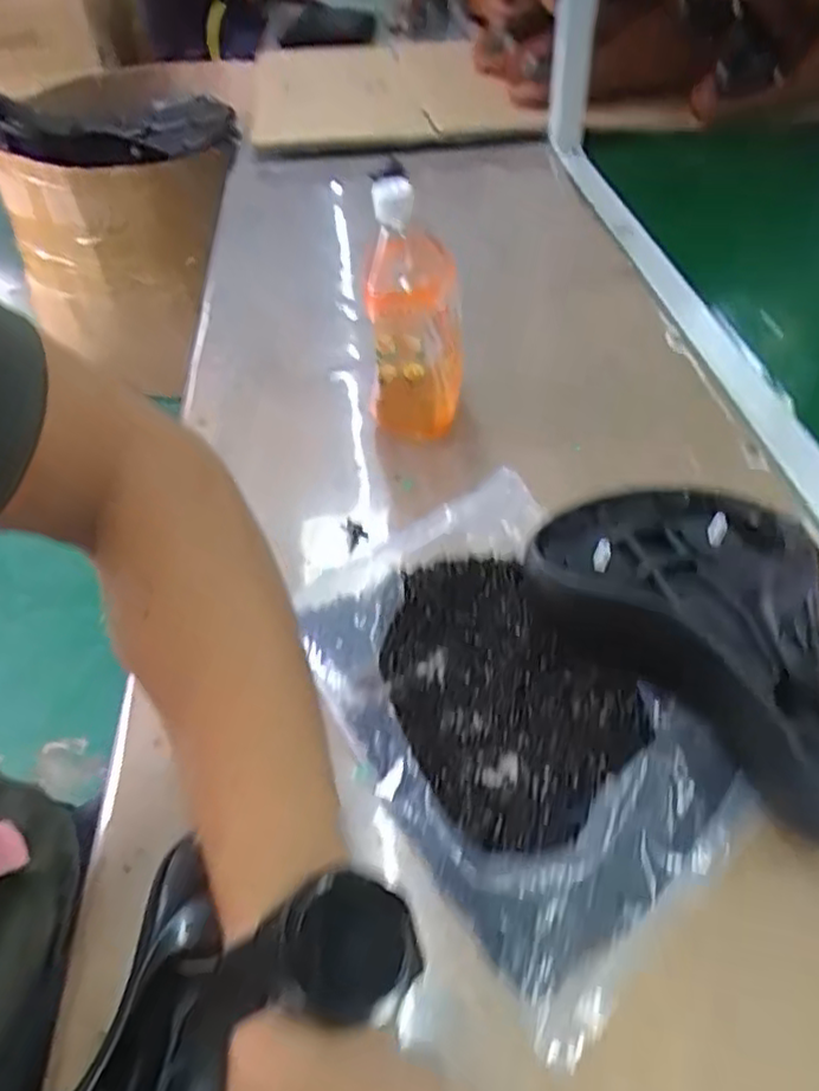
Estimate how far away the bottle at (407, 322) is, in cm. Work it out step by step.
Edge pixels: (404, 173), (420, 440)
Actual size: about 21.1 cm
Size in pixels = sqrt((420 - 404)^2 + (440 - 173)^2) = 267 px
Focal length: about 730 px
Distance = focal length * actual size / size in pixels = 730 * 21.1 / 267 = 57.7 cm
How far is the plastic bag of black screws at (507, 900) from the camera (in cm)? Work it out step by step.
Edge pixels: (302, 587), (595, 1040)
Actual size: about 32.9 cm
Size in pixels = sqrt((595 - 302)^2 + (1040 - 587)^2) = 539 px
Distance = focal length * actual size / size in pixels = 730 * 32.9 / 539 = 44.6 cm
